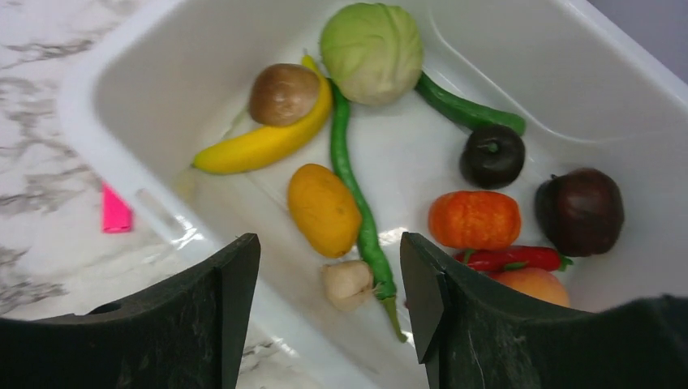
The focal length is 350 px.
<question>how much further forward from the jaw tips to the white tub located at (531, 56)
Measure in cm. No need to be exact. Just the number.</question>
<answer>21</answer>
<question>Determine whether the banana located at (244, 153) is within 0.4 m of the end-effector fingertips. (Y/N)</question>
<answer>Y</answer>
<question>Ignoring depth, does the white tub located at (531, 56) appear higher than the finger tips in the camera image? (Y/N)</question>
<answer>Y</answer>
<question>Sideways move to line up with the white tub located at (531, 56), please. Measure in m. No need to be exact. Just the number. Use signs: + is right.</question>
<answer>0.17</answer>
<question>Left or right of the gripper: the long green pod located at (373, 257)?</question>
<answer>right</answer>
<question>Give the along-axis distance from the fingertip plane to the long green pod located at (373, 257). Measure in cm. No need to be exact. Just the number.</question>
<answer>9</answer>
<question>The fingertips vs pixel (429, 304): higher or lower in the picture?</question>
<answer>higher</answer>
